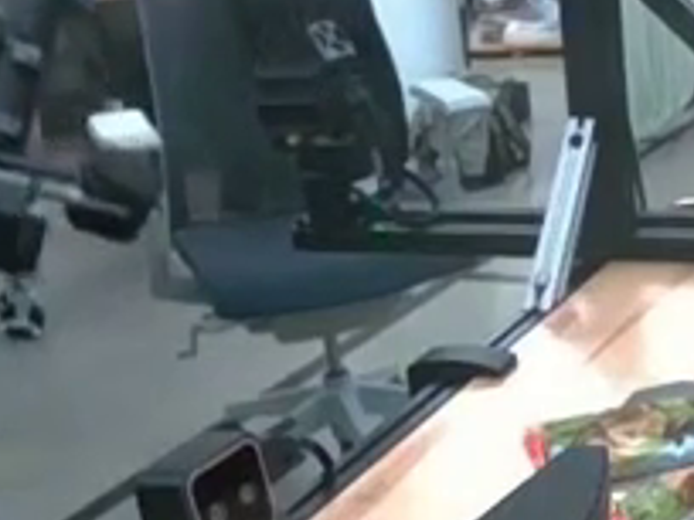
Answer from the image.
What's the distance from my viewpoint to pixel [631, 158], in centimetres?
77.5 centimetres, roughly.
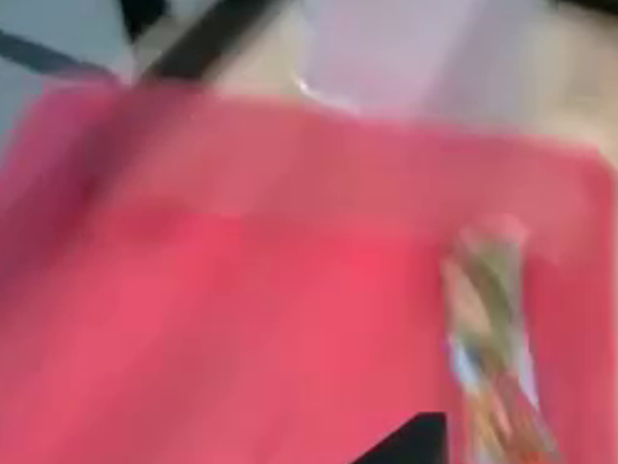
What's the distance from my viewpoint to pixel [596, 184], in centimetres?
34.8 centimetres, roughly.
